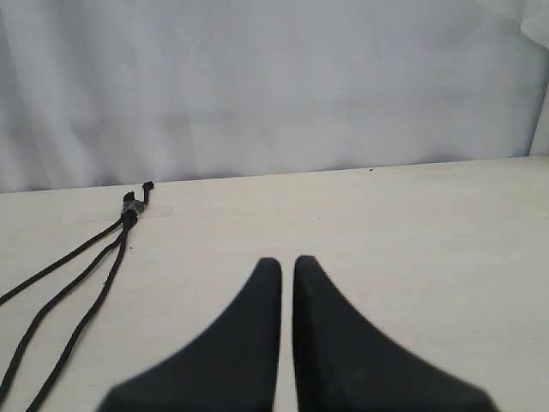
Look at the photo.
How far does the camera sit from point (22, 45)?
About 0.649m from the camera.

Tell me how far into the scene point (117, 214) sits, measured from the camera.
Estimated at 0.649m.

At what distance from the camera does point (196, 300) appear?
0.448m, roughly.

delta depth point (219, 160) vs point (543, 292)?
0.331m farther.

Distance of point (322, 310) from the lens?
It's 0.084m away.

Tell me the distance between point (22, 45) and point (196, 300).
Around 0.493m, point to point.

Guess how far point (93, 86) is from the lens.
About 0.681m from the camera.

